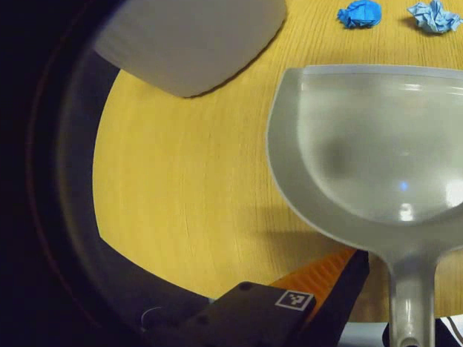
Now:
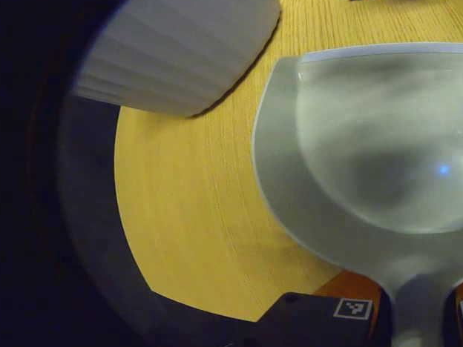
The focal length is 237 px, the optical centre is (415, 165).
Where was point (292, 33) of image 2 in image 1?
[288, 44]
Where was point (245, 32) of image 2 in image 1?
[249, 35]
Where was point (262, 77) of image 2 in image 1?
[251, 78]
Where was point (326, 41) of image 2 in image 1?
[312, 60]
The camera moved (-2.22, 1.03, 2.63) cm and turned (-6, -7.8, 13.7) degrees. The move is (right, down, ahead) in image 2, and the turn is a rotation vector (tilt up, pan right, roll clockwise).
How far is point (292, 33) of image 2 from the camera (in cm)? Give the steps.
Same point in image 1: (288, 44)
Lens distortion: too large to triangulate
Depth by eye ≈ 16.5 cm
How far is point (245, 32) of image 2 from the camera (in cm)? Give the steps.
Same point in image 1: (249, 35)
Lens distortion: too large to triangulate
Depth by eye ≈ 12.2 cm
